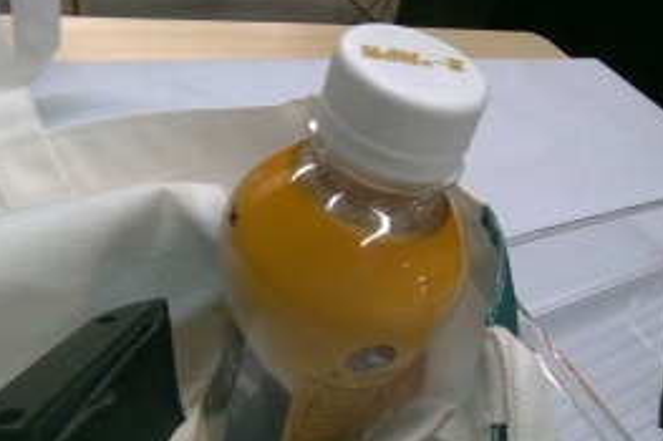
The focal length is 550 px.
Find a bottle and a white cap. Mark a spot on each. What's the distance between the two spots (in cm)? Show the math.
Bottle: pixel (341, 245), depth ~ 10.5 cm
White cap: pixel (402, 104), depth ~ 8.9 cm
Difference across the image ~ 2.4 cm
Depth difference = 10.5 - 8.9 = 1.6 cm
Straight-line distance = sqrt(difference across the image**2 + depth difference**2) = sqrt(2.4**2 + 1.6**2) = 2.9 cm
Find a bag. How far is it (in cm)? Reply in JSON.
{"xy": [1, 238], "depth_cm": 14.2}
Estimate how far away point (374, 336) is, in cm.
11.1
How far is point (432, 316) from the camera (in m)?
0.114
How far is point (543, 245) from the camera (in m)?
0.357
